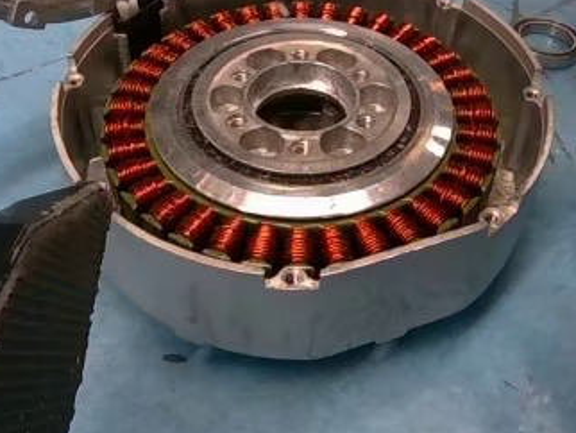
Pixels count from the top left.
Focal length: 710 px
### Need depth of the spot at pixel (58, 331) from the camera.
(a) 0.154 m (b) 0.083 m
b

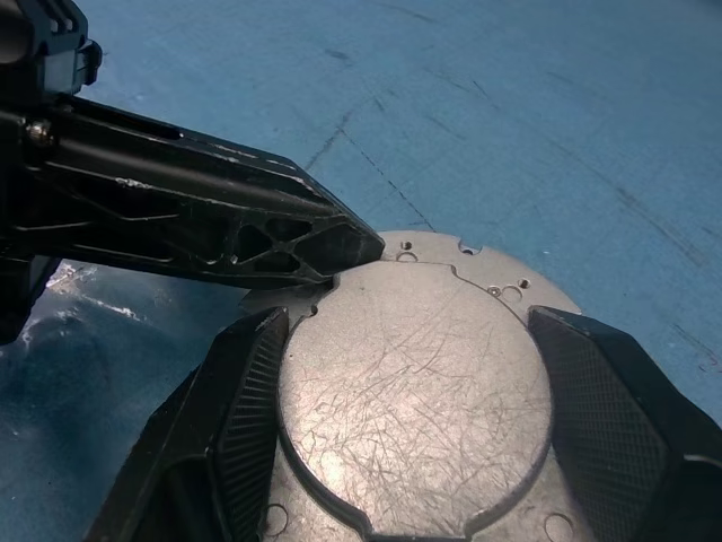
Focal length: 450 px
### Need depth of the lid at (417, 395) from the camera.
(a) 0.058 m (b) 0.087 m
b

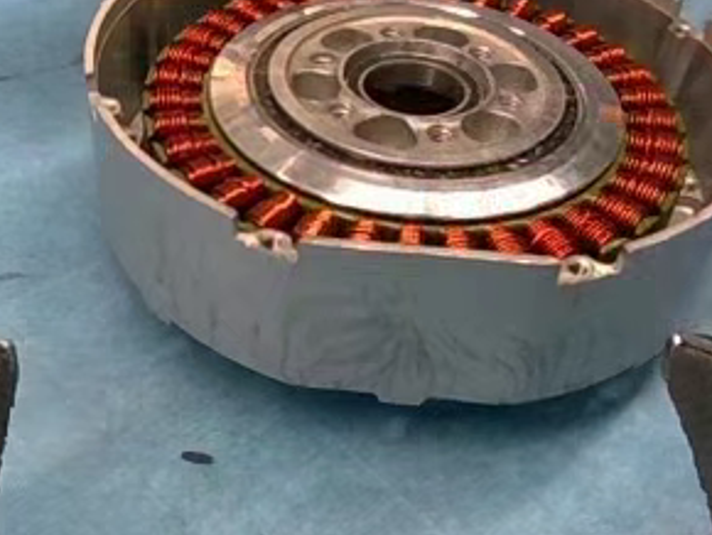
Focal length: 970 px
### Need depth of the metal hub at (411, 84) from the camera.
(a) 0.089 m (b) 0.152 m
b

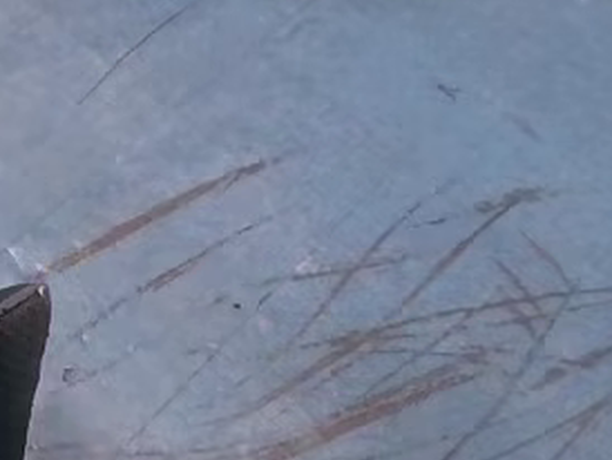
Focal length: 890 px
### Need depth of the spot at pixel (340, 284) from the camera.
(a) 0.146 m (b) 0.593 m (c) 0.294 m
a

